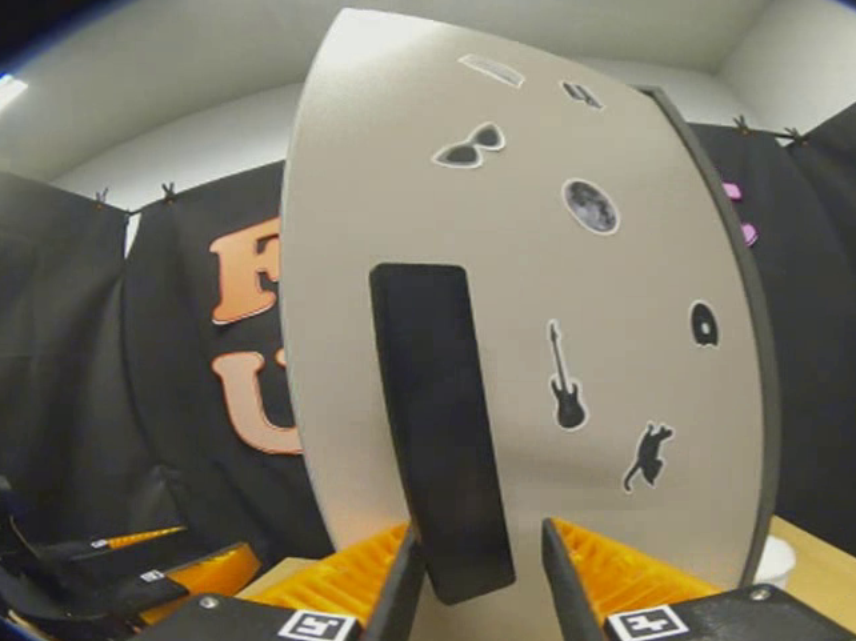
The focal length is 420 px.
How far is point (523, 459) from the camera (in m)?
0.135
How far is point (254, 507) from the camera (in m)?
0.507
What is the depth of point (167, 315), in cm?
48.5
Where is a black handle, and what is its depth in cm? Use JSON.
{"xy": [436, 405], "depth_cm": 11.7}
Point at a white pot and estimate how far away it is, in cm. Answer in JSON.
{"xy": [768, 557], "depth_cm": 26.0}
